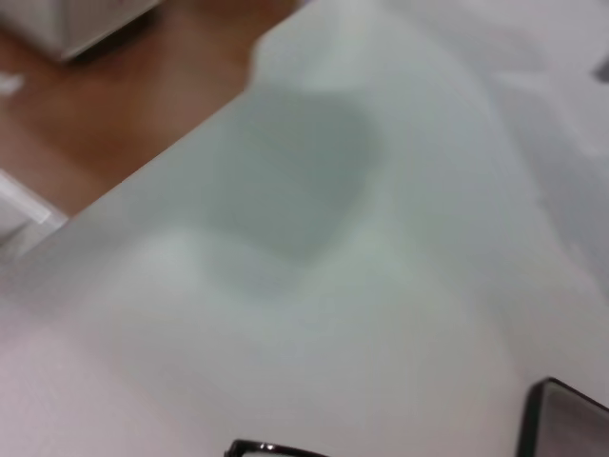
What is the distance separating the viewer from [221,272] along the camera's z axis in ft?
1.02

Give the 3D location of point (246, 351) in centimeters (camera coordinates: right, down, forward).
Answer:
(-3.3, 6.2, 29.3)

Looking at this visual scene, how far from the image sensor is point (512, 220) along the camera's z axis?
39.5cm

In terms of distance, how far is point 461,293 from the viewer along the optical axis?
35.1cm

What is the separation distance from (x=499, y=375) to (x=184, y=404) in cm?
17.7

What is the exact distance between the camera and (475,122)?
43.2cm

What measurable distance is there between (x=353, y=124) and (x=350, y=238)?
91 millimetres

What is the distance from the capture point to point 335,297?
322mm

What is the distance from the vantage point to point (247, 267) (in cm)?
31.5

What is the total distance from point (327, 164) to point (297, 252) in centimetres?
6.9

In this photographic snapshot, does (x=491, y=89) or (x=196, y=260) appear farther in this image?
(x=491, y=89)

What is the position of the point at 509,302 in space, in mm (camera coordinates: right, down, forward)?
(123, 45, 358)

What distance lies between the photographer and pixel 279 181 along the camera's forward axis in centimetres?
34.9

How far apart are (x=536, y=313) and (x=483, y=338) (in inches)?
1.75

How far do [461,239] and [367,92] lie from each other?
0.412ft

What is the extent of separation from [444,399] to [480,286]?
0.08 m

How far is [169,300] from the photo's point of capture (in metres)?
0.30

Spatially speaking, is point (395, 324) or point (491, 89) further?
point (491, 89)

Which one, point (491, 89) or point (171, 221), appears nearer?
point (171, 221)

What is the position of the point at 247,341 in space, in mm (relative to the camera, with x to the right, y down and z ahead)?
(-32, 57, 296)

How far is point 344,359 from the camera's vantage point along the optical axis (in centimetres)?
30.6
